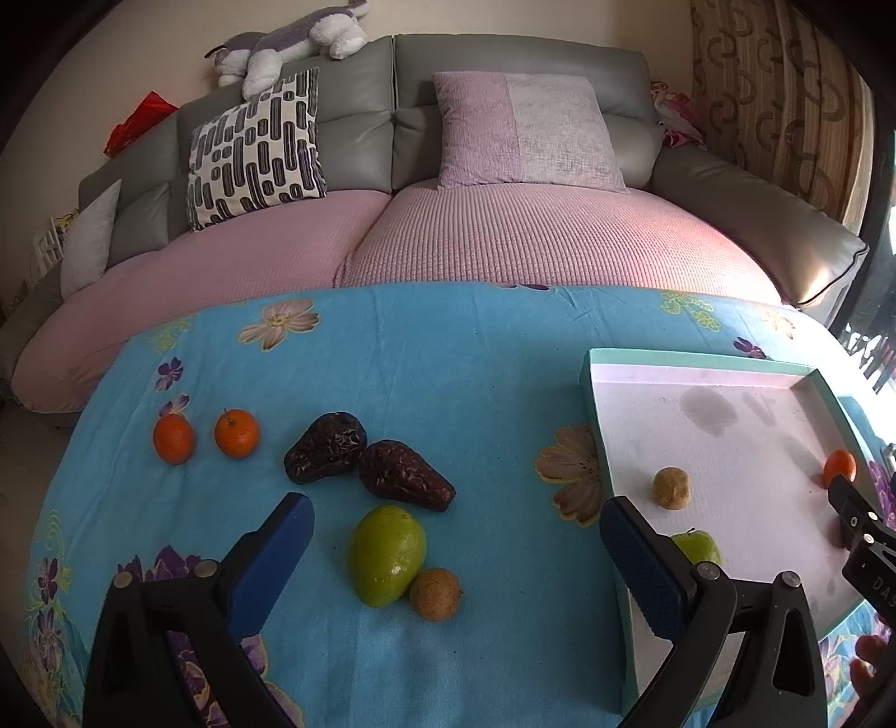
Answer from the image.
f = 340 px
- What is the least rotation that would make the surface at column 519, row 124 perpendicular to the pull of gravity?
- 47 deg
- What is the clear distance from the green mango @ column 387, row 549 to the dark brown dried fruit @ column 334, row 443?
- 4.2 centimeters
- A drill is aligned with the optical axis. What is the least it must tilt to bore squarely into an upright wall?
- 44 deg
